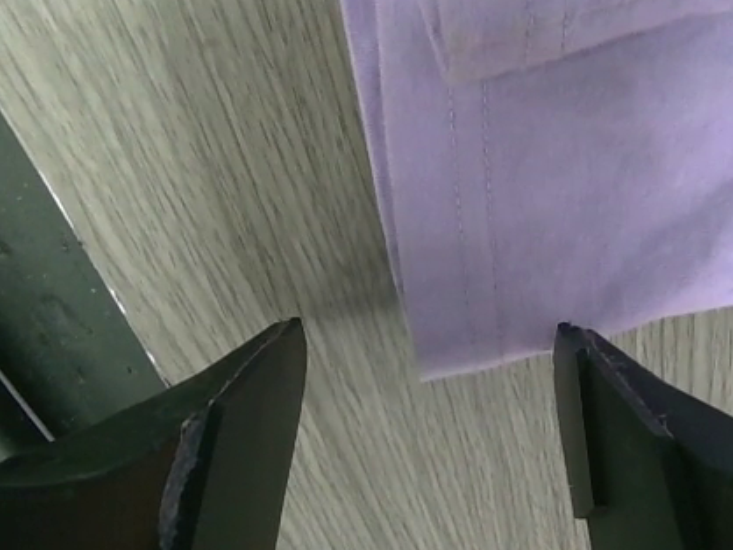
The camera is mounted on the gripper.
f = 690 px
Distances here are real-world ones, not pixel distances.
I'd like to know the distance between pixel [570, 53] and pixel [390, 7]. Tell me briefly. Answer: Somewhere around 3.5 centimetres.
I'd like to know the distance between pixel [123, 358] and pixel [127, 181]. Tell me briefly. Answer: Somewhere around 6.5 centimetres.
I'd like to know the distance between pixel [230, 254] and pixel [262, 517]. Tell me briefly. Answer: Somewhere around 5.6 centimetres.
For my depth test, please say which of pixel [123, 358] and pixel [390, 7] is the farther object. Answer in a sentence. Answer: Pixel [123, 358] is deeper.
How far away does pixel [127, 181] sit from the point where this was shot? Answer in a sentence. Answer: The camera is 13.9 centimetres from pixel [127, 181].
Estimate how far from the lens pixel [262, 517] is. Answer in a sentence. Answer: The camera is 11.8 centimetres from pixel [262, 517].
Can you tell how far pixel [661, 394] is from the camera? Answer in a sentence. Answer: That's 9.8 centimetres.
